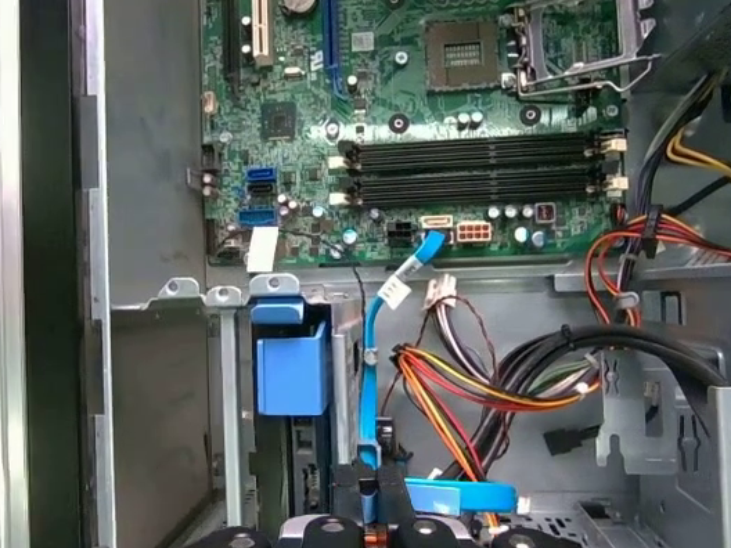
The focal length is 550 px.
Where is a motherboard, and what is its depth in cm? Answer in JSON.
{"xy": [399, 90], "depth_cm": 31.9}
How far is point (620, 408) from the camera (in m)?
0.26
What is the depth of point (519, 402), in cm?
25.0
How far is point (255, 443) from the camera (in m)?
0.19
